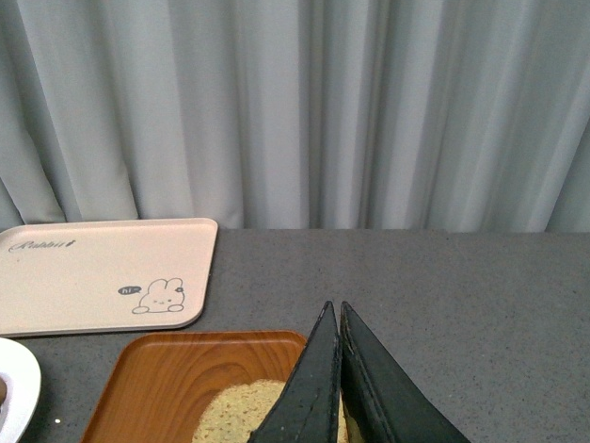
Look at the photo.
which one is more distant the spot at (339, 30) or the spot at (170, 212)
the spot at (170, 212)
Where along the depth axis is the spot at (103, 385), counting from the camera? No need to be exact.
16 in
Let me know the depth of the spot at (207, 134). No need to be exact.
24 in
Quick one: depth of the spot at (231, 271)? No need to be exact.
23 in
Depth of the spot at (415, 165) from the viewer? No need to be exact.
25 in
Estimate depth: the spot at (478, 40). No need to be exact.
22 in
